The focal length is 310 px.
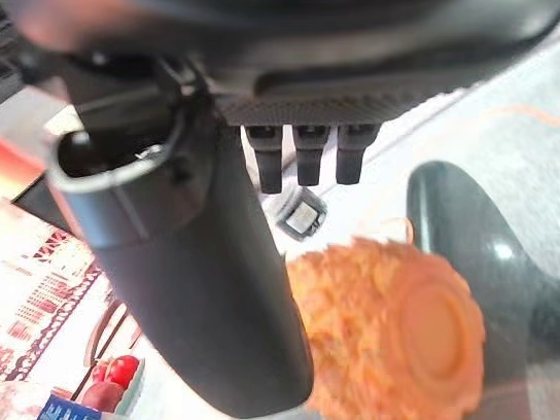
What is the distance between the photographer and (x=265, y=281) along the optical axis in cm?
6.5

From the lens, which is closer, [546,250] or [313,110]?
[313,110]

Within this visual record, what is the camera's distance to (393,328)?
11.4 centimetres

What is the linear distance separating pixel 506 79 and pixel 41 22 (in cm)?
31.3

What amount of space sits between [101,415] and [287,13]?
1.838 feet

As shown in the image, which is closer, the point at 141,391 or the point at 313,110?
the point at 313,110

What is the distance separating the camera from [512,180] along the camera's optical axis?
195 mm

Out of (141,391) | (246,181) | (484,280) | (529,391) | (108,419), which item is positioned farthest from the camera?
(141,391)

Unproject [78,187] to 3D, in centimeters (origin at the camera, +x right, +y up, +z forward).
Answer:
(-3.0, 0.3, 4.6)

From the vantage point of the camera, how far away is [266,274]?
0.215 feet

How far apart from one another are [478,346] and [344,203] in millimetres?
262

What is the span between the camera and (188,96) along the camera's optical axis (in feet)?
0.170

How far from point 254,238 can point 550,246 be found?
167mm

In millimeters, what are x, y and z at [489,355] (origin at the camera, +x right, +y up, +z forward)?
(102, -71, 150)

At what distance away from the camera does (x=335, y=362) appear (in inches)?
4.68

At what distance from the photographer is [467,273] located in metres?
0.185

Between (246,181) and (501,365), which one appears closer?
(246,181)

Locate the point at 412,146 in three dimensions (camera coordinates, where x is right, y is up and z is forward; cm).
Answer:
(13.9, 6.6, 32.5)

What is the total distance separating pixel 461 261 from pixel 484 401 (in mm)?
80

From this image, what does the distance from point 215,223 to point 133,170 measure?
0.052 ft

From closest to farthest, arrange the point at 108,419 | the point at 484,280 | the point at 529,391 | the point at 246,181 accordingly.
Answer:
1. the point at 246,181
2. the point at 529,391
3. the point at 484,280
4. the point at 108,419

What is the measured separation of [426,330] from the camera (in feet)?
0.393

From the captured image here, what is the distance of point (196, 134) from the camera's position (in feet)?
0.166
